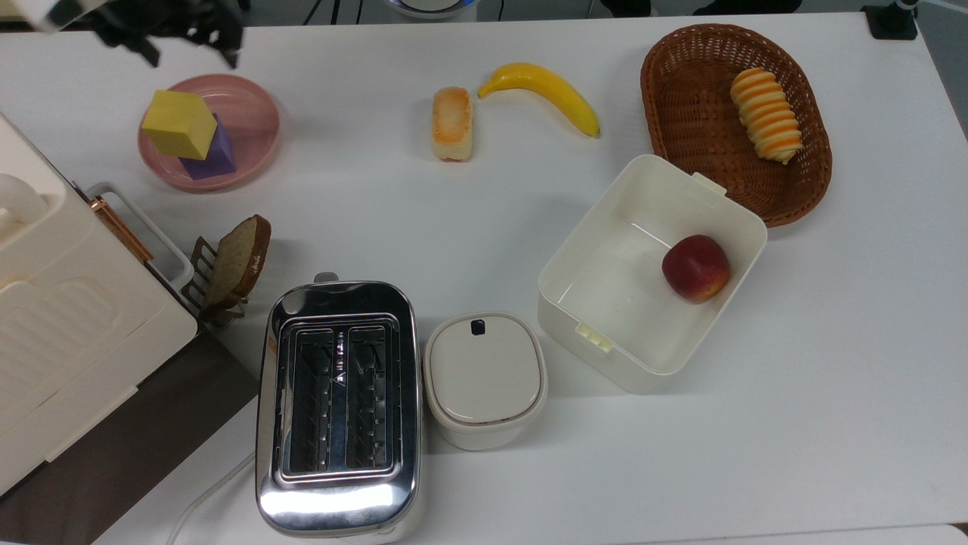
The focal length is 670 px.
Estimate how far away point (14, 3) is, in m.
0.572
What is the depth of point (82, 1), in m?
0.580
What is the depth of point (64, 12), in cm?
57.8
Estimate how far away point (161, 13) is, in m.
0.643
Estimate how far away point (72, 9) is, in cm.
58.1
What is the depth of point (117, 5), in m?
0.612
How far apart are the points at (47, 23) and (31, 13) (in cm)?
1.3
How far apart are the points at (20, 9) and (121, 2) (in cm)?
7.8
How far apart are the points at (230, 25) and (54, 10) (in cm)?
16.6
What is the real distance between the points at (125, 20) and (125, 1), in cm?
2.7
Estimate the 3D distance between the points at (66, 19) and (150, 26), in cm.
7.8
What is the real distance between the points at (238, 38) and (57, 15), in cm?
17.7
